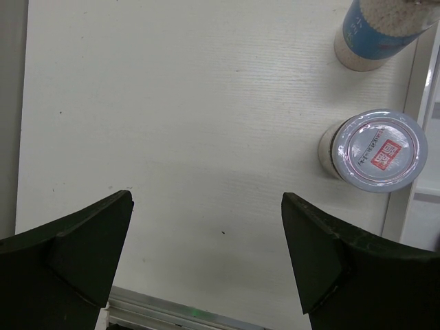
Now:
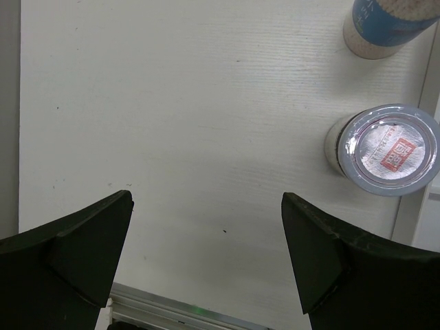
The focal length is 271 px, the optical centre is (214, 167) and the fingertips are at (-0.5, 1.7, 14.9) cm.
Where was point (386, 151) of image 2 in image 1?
[375, 151]
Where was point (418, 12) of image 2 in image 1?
[400, 29]
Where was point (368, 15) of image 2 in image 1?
[357, 31]
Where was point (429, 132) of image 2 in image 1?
[412, 134]
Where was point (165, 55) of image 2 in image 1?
[167, 64]
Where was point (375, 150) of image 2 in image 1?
[365, 150]
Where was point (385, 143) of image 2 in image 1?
[374, 144]
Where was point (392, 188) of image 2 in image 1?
[382, 185]
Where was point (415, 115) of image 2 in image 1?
[400, 119]
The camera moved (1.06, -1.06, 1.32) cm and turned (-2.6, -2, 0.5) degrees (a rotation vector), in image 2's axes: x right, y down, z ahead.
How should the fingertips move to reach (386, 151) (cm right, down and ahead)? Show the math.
In image 1: (375, 151)
Lens distortion: small
Without the rotation = (375, 151) rotated by (2.6, 2, -0.5) degrees = (389, 137)
Shift in y = 137 - 151 = -14 px
Pixels from centre = 137 - 167 = -30 px
Depth = (focal length · move down - pixels from centre · move ahead) / shift = (271 · (-1.06) - (-30) · 1.32) / (-14) = (-287.26 - (-39.6)) / (-14) = -247.66 / (-14) = 17.7 cm
Right of the camera = (x - centre x) · depth / focal length = (386 - 214) · 17.7 / 271 = 11.2 cm
Down from the camera = (y - centre y) · depth / focal length = (151 - 167) · 17.7 / 271 = -1.0 cm
From the fingertips = (right, down, depth) - fingertips = (11.2, -1.0, 17.7) - (-0.5, 1.7, 14.9) = (11.7, -2.7, 2.8) cm
Would the fingertips close on that exact spot? no
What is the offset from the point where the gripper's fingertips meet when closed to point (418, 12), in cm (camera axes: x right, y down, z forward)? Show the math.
In image 1: (400, 29)
Lens distortion: small
Without the rotation = (400, 29) rotated by (2.6, 2, -0.5) degrees = (418, 8)
Shift in y = 8 - 12 = -4 px, too small to triangulate
Depth ≈ 15.9 cm
Right of the camera ≈ 12.1 cm
Down from the camera ≈ -9.2 cm
From the fingertips = (right, down, depth) - fingertips = (12.1, -9.2, 15.9) - (-0.5, 1.7, 14.9) = (12.6, -10.9, 1.0) cm
Would the fingertips close on that exact spot? no
